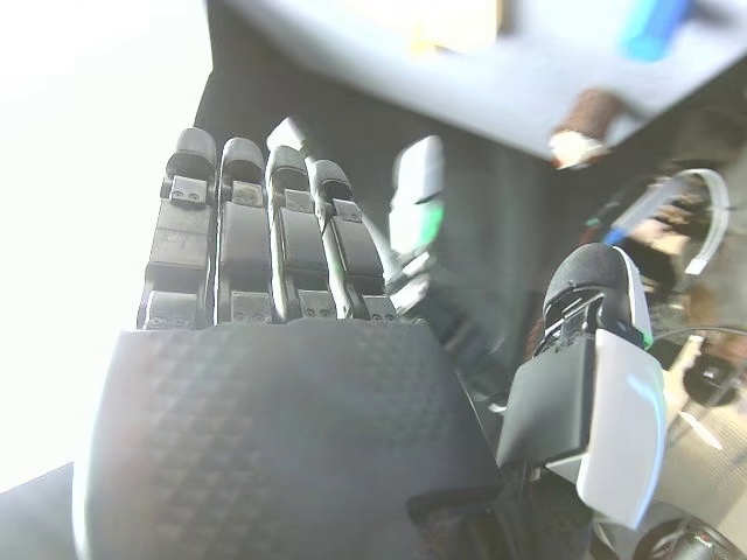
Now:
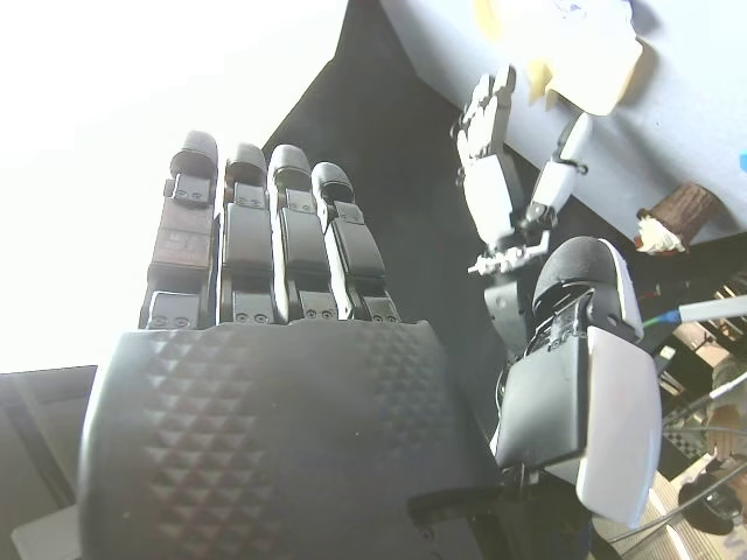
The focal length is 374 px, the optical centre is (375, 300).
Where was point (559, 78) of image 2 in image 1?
[432, 30]
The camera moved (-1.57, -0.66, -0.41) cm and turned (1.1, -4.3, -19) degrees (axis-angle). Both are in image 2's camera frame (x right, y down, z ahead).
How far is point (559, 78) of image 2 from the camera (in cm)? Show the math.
In image 1: (432, 30)
Lens distortion: too large to triangulate
Estimated depth ≈ 37.4 cm
